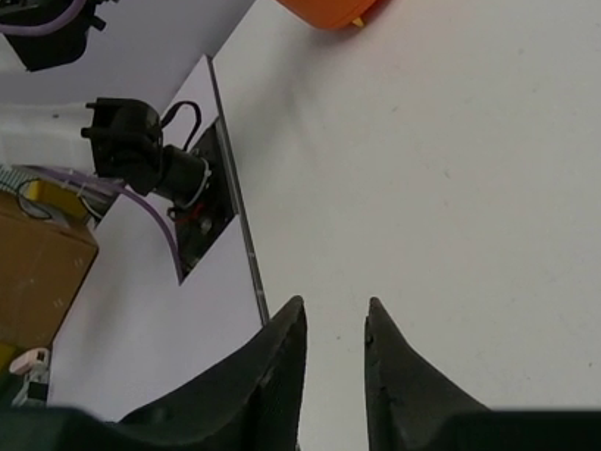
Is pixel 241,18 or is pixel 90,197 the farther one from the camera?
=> pixel 90,197
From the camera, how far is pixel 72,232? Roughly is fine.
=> roughly 100 centimetres
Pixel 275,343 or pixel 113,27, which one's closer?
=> pixel 275,343
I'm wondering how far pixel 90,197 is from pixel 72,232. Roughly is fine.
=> roughly 9 centimetres
